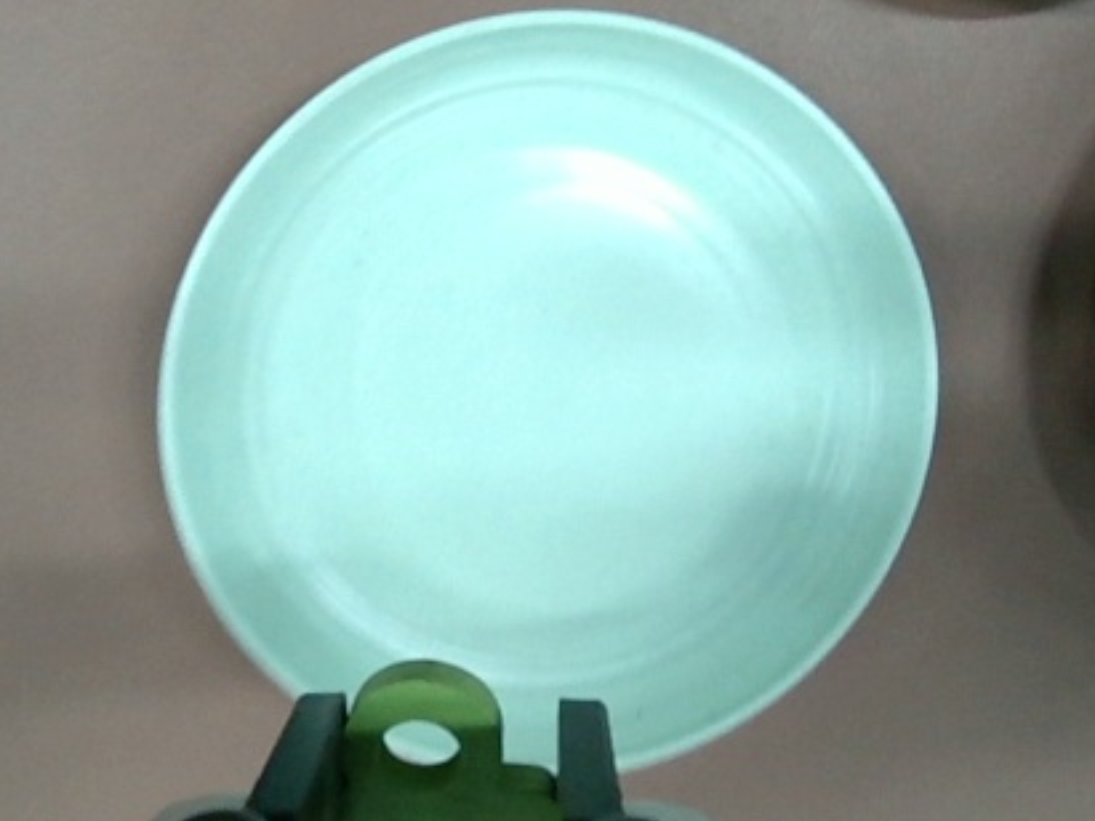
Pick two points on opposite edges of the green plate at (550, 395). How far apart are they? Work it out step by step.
Real span ≈ 19.9 cm
Edges: (187, 270), (917, 490)
Span in the image = √((917 - 187)² + (490 - 270)²) = 762 px
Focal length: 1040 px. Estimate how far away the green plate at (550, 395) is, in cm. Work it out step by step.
Depth = focal length · real span / span in the image = 1040 · 19.9 / 762 = 27.2 cm
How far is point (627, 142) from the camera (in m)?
0.271
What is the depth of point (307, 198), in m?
0.260
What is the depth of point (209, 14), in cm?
25.9
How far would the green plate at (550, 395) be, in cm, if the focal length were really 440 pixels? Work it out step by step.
Depth = focal length · real span / span in the image = 440 · 19.9 / 762 = 11.5 cm
